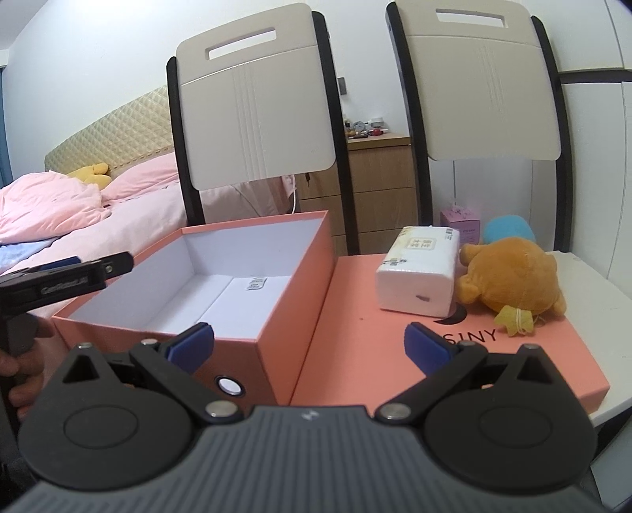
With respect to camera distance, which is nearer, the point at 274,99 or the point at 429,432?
the point at 429,432

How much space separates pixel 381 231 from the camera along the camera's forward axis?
40.09 inches

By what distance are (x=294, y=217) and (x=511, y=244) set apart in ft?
1.133

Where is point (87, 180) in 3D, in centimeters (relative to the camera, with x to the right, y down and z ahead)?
(-121.3, -41.3, 127.1)

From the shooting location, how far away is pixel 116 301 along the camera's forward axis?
0.384 m

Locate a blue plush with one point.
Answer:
[509, 233]

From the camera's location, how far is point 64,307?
289 mm

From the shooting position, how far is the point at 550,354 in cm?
20.3

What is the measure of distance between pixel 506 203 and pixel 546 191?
0.263m

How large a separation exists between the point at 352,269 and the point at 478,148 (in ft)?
1.010

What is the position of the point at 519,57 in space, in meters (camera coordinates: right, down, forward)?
(0.397, -0.369, 0.345)

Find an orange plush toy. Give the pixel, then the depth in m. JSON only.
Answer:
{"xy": [513, 280], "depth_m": 0.241}

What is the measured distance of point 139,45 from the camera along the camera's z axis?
3.890 feet

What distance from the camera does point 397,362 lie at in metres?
0.259

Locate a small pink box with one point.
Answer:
(462, 225)

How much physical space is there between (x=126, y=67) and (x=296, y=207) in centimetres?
142.8

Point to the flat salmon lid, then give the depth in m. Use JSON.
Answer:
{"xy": [355, 315], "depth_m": 0.343}

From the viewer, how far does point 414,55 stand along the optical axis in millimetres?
394

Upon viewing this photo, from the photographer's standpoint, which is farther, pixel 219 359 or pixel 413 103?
pixel 413 103

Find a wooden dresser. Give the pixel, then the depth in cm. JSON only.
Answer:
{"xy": [379, 189], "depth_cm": 95.5}

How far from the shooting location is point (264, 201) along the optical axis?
0.990m

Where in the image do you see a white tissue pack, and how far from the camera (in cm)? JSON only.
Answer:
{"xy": [418, 272], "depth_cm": 29.7}

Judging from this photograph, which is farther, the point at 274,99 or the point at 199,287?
the point at 199,287
